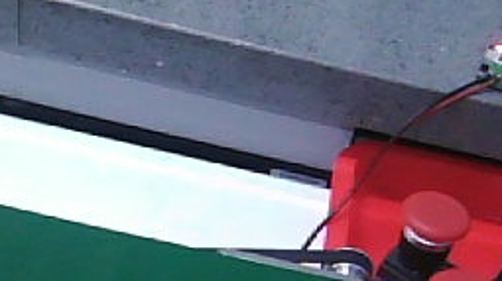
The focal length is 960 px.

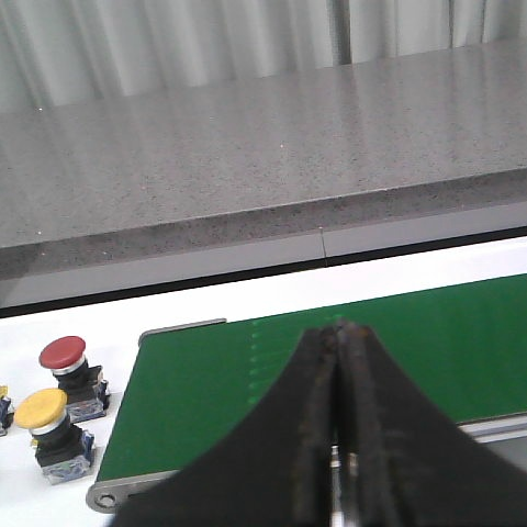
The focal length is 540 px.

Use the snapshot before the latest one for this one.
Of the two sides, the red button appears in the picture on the right.
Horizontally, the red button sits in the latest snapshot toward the left.
